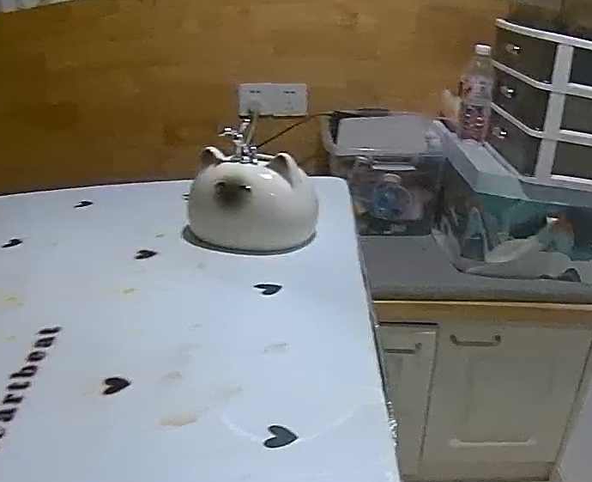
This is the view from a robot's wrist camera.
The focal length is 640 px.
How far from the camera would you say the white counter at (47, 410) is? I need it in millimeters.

537 mm

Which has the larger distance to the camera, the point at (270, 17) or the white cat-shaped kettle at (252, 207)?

The point at (270, 17)

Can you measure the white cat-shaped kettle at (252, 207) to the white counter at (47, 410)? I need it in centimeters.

36.8 cm

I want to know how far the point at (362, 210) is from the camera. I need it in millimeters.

1398 mm

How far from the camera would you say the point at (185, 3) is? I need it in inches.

61.9 in

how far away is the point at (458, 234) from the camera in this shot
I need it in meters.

1.275 m

